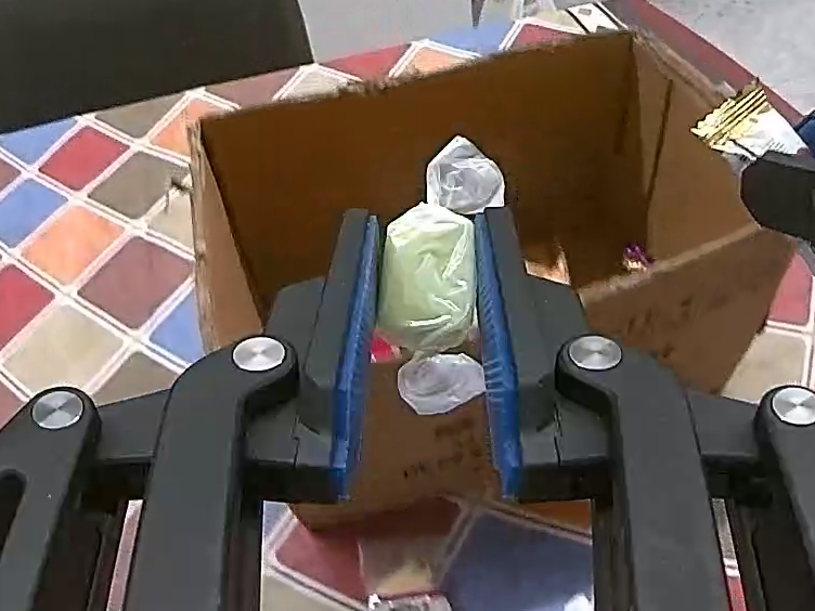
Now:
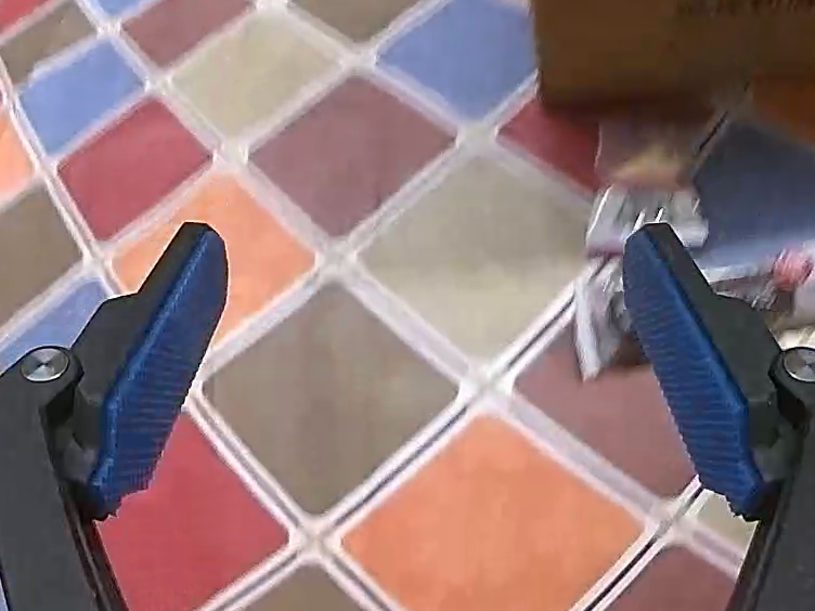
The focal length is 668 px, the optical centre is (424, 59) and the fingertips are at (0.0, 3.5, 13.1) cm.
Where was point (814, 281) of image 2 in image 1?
out of view
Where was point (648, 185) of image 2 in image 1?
[407, 595]
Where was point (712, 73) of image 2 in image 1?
[450, 490]
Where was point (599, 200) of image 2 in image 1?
[368, 609]
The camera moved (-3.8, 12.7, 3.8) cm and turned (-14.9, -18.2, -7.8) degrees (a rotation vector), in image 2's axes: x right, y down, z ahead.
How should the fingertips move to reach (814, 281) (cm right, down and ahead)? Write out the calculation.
In image 1: out of view, so can't triangulate
Depth by eye ≈ 18.7 cm
Right of the camera ≈ 13.1 cm
Down from the camera ≈ 7.4 cm
From the fingertips = (right, down, depth) - fingertips = (13.1, 7.4, 18.7) - (0.0, 3.5, 13.1) = (13.1, 3.9, 5.6) cm
Would closing now pinch that exact spot? no
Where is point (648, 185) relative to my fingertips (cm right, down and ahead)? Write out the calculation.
In image 1: (407, 595)
Lens distortion: too large to triangulate
Depth by eye ≈ 23.0 cm
Right of the camera ≈ 8.2 cm
Down from the camera ≈ 4.6 cm
From the fingertips = (right, down, depth) - fingertips = (8.2, 4.6, 23.0) - (0.0, 3.5, 13.1) = (8.2, 1.1, 9.9) cm
Would closing now pinch that exact spot? no
